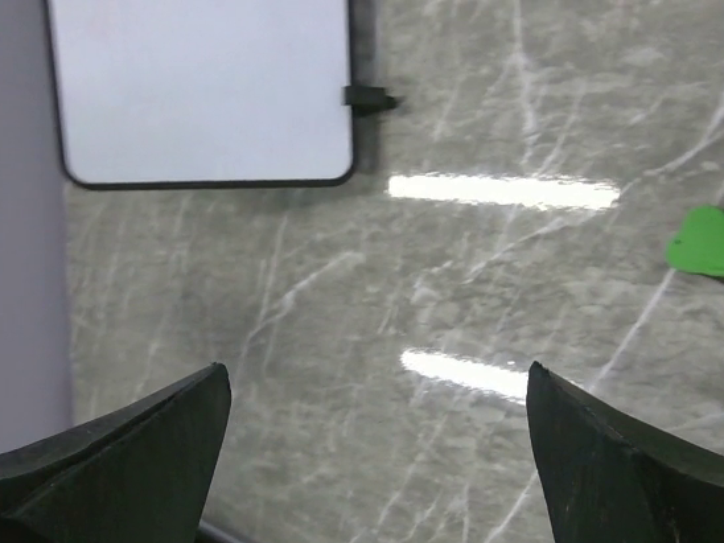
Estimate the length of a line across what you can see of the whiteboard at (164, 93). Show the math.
Actual span ≈ 19.7 cm
Endpoints: (57, 93), (341, 93)
Apparent span = 341 - 57 = 284 px
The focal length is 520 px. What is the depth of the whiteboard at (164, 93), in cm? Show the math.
Depth = focal length · actual span / apparent span = 520 · 19.7 / 284 = 36.1 cm
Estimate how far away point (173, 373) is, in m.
0.577
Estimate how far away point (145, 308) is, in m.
0.590
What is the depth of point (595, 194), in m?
0.325
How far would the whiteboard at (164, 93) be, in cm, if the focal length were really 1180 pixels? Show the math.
Depth = focal length · actual span / apparent span = 1180 · 19.7 / 284 = 81.9 cm
